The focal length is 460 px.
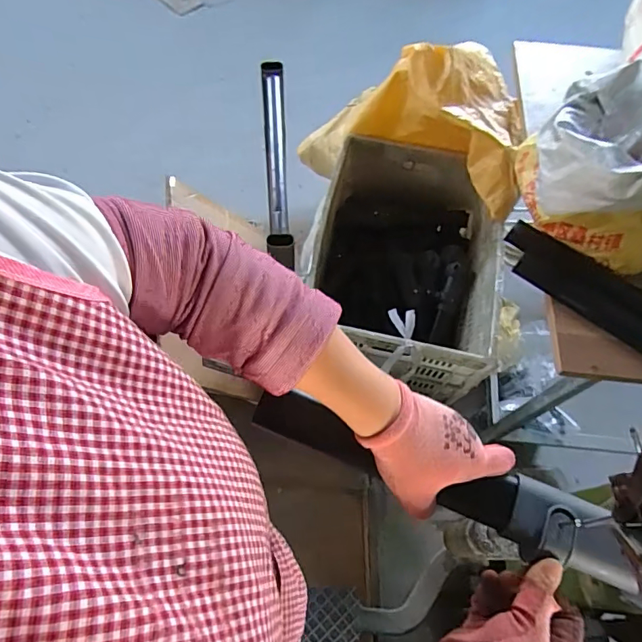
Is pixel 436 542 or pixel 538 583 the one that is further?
pixel 436 542

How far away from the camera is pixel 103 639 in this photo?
16.4cm

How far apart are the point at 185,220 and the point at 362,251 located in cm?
121.8

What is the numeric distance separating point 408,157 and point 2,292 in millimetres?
1399

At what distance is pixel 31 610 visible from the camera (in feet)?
0.493

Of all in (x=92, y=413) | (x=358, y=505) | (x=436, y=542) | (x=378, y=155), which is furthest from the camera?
(x=378, y=155)

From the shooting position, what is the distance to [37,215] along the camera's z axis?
0.236 meters

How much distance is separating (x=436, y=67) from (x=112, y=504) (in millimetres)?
1242

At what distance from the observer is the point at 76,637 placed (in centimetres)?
15.8

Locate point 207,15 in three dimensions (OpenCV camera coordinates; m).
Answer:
(-0.580, -1.528, 2.399)

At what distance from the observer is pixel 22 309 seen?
200 mm

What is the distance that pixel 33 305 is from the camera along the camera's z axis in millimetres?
203

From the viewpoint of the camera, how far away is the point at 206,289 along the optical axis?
0.330 metres

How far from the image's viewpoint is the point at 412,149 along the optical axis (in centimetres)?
142.6

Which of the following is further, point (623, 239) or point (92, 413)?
point (623, 239)

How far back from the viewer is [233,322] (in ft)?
1.085

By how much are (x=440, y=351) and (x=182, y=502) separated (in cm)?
95.8

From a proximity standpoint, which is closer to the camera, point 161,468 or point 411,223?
point 161,468

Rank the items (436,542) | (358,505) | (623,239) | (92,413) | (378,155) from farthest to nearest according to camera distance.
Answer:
(378,155)
(358,505)
(436,542)
(623,239)
(92,413)

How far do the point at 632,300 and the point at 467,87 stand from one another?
73.5 centimetres

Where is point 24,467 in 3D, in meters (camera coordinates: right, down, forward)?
(-0.115, 0.057, 0.171)

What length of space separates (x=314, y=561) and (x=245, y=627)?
114.0cm

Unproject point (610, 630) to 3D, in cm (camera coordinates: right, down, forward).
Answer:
(47.3, 51.1, 75.9)
